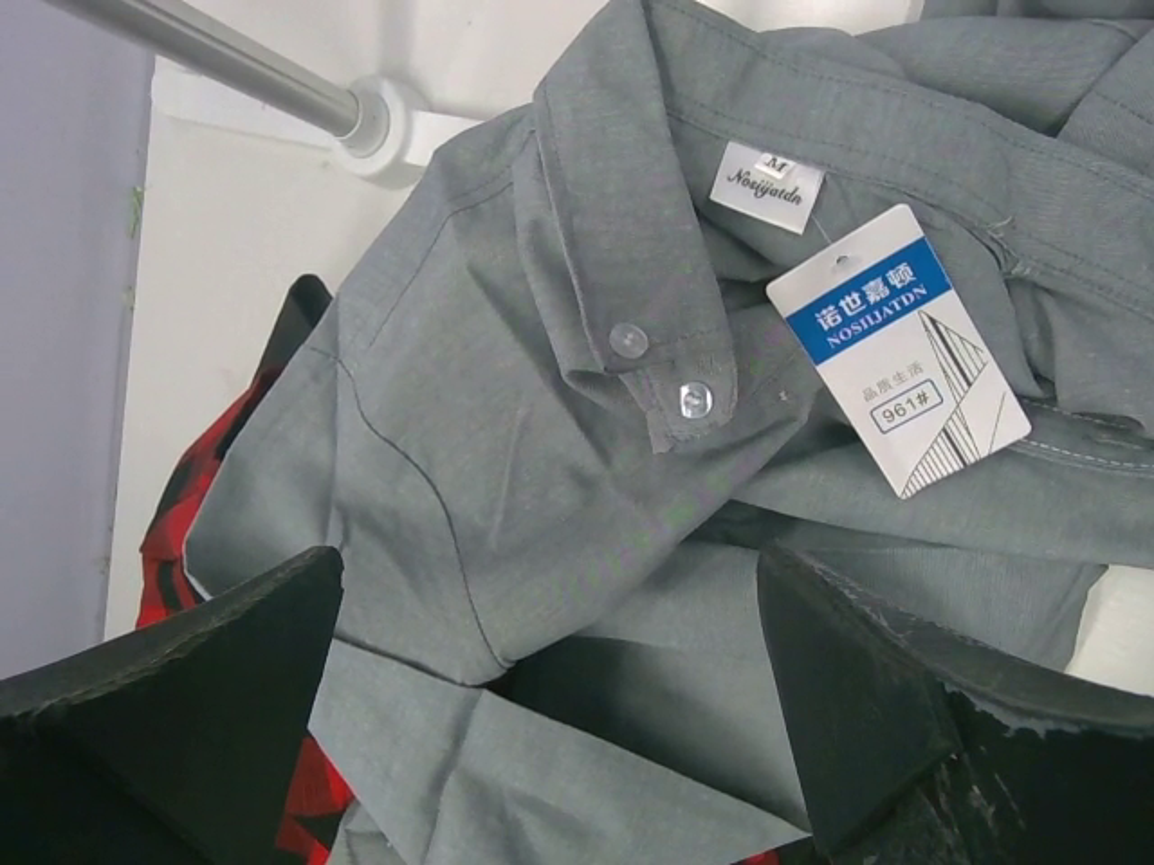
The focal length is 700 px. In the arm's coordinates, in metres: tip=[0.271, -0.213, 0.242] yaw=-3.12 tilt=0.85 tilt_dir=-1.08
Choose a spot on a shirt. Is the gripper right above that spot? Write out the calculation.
Shirt: at (540, 415)
Going straight down, the gripper lands at: (703, 482)
Offset right in the picture ≈ -0.059 m
Offset up in the picture ≈ 0.022 m
Picture right, in the arm's axes = (cos(yaw), sin(yaw)) = (cos(-3.12), sin(-3.12)) = (-1.000, -0.022)
Picture up, in the arm's axes = (-sin(yaw), cos(yaw)) = (0.022, -1.000)
Move = offset right × picture right + offset up × picture up = -0.059 × (-1.000, -0.022) + 0.022 × (0.022, -1.000) = (0.059, -0.021) m
Target = tip + move = (0.271, -0.213) + (0.059, -0.021) = (0.330, -0.234) m
Length of the move = √(0.059² + (-0.021)²) = 0.063 m
Lined up (within 0.02 m)? 0.063 ≥ 0.02, so no
